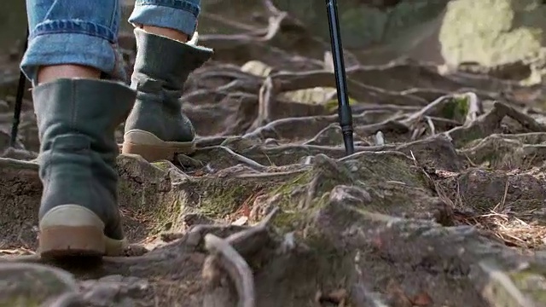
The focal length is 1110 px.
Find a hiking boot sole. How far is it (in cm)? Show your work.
Pixel: (75, 234)
Edges: (39, 227), (126, 245)
Apparent size = √((126 − 39)² + (245 − 227)²) = 89 px
Actual size ≈ 9.8 cm
Distance from the camera = focal length × actual size / apparent size = 1110 × 9.8 / 89 = 122.2 cm
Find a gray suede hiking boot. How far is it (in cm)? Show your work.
Pixel: (80, 165)
Edges: (78, 254), (82, 80)
Apparent size = √((82 − 78)² + (254 − 80)²) = 174 px
Actual size ≈ 19.8 cm
Distance from the camera = focal length × actual size / apparent size = 1110 × 19.8 / 174 = 126.3 cm
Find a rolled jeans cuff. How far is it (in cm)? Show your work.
Pixel: (71, 51)
Edges: (26, 51), (117, 52)
Apparent size = √((117 − 26)² + (52 − 51)²) = 91 px
Actual size ≈ 10.5 cm
Distance from the camera = focal length × actual size / apparent size = 1110 × 10.5 / 91 = 128.1 cm
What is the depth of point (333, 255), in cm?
122.7
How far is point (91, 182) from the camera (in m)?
1.266
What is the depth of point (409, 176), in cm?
152.2
